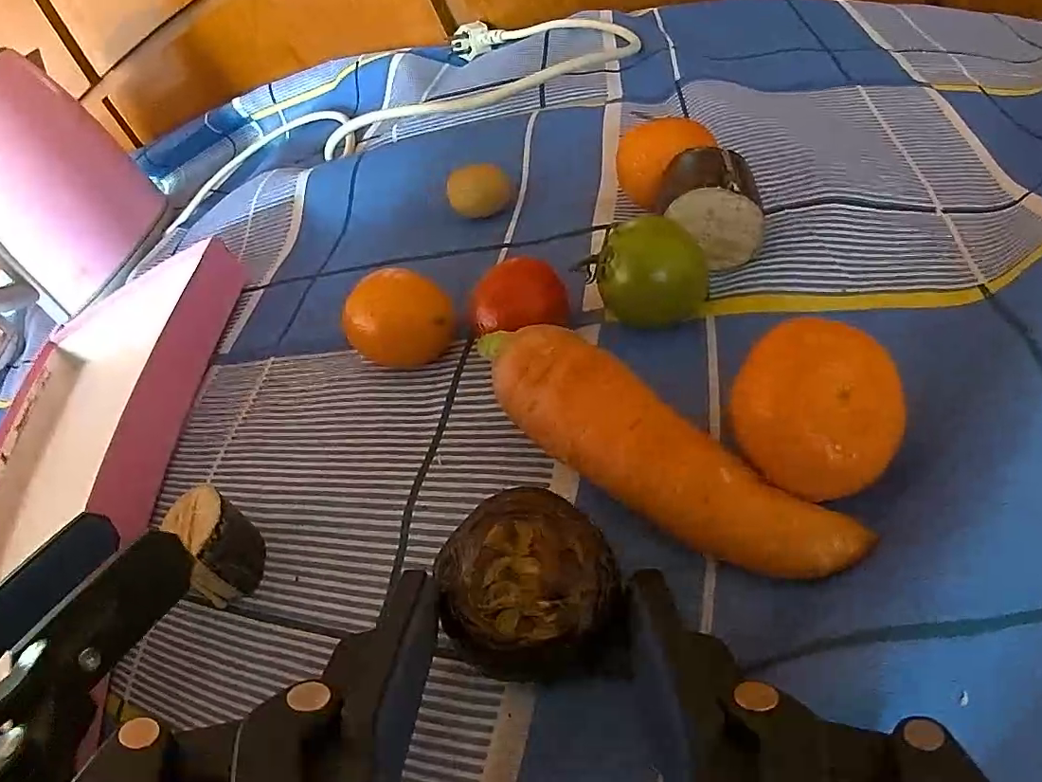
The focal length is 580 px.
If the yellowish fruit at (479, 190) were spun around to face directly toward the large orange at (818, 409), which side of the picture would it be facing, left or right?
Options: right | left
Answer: right
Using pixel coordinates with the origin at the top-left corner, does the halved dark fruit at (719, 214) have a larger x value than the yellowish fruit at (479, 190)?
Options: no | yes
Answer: yes
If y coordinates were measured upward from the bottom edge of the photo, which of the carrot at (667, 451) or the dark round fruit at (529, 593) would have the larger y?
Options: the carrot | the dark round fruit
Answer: the carrot
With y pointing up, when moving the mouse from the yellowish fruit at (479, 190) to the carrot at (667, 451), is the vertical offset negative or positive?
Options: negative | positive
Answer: negative
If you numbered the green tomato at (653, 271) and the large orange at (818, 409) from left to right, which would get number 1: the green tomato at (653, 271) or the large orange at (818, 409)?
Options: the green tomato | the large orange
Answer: the green tomato
